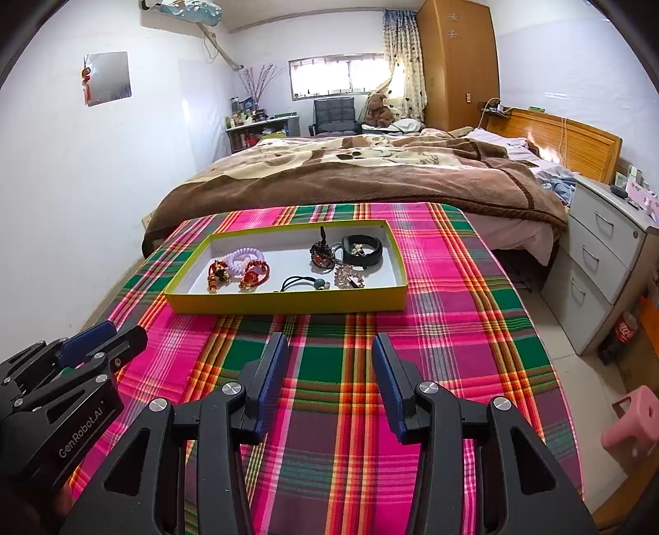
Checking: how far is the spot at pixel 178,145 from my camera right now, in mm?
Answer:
1634 millimetres
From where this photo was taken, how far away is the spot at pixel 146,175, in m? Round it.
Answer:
1.35 metres
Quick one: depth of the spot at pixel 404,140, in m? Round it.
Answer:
1.27 metres
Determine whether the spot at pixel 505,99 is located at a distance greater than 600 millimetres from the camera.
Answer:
Yes
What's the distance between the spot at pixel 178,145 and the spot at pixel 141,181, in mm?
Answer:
539 millimetres
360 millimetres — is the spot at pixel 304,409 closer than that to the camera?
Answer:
Yes
